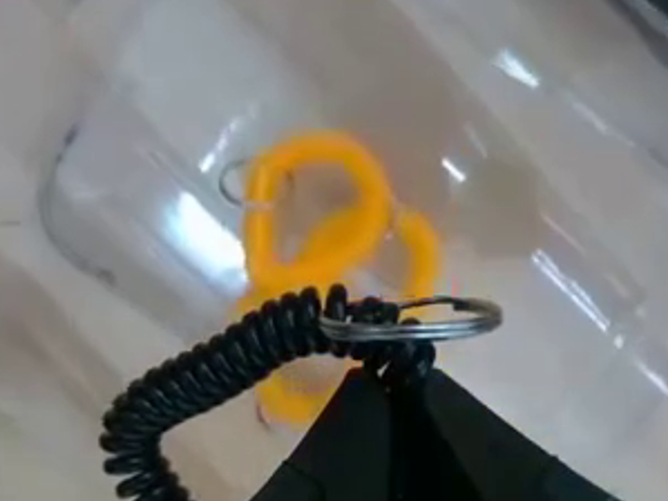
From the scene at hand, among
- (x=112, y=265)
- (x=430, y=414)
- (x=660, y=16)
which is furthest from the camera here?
(x=112, y=265)

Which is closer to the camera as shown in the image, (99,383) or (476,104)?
(476,104)

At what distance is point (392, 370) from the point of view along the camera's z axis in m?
0.105

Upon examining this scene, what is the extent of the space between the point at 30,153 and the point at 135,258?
0.052 metres

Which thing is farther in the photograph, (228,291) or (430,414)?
(228,291)

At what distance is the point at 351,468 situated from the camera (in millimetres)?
73

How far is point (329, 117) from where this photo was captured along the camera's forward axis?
9.99 inches

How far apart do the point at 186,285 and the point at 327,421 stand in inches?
7.35

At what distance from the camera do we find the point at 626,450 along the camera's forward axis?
0.265 meters

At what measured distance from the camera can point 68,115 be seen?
258 millimetres

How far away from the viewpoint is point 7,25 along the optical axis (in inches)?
10.02

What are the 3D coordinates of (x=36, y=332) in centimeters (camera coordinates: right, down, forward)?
(-11.1, 3.1, 27.1)

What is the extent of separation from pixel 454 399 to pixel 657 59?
196 millimetres

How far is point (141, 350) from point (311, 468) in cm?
20.9

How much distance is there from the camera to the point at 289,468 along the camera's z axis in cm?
7.4

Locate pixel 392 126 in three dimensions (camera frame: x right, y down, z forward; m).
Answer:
(0.020, -0.042, 0.253)

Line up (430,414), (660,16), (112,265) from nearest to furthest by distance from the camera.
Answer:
1. (430,414)
2. (660,16)
3. (112,265)

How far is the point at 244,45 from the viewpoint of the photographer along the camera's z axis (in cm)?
25.1

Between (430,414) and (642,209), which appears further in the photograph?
(642,209)

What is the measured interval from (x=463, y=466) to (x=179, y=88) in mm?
208

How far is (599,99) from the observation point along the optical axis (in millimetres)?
248

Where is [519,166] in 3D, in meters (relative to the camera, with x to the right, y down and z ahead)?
(0.064, -0.029, 0.253)
